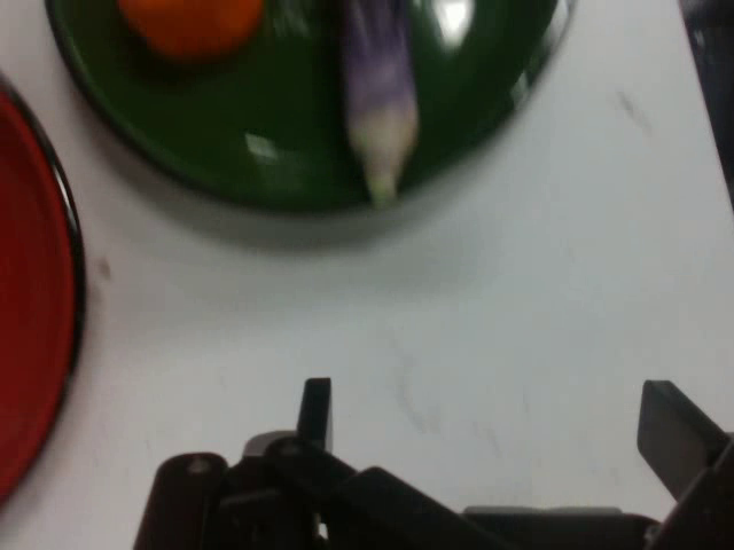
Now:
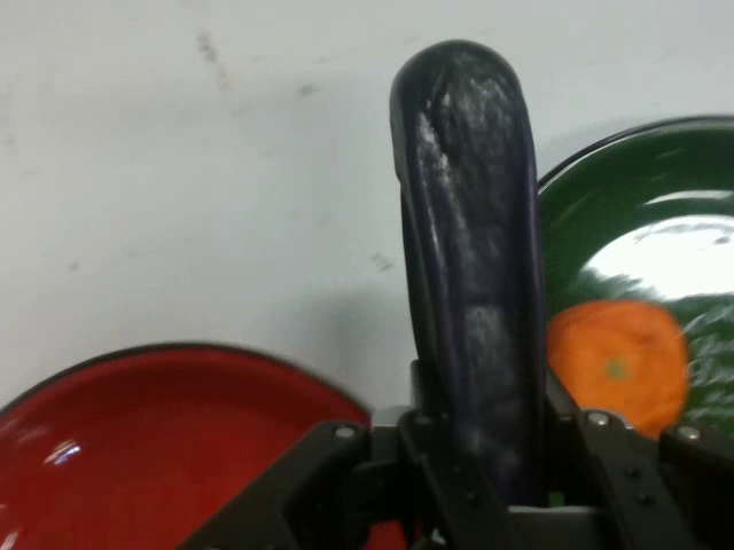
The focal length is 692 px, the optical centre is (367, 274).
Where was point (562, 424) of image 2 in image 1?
on the gripper
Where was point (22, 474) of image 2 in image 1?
out of view
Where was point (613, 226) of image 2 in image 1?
out of view
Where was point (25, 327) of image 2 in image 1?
out of view
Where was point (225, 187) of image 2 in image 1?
out of view
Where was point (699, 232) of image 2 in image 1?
out of view
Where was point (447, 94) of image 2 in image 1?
out of view
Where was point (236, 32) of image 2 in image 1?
out of view
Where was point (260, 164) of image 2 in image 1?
out of view
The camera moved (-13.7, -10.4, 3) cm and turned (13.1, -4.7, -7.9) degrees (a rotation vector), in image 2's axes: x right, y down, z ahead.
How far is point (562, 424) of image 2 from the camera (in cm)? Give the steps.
Match in image 1: it moves with the camera, so can't triangulate
Depth by eye ≈ 14.6 cm
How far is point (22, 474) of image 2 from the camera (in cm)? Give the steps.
Match in image 1: out of view, so can't triangulate
Depth by eye ≈ 30.8 cm
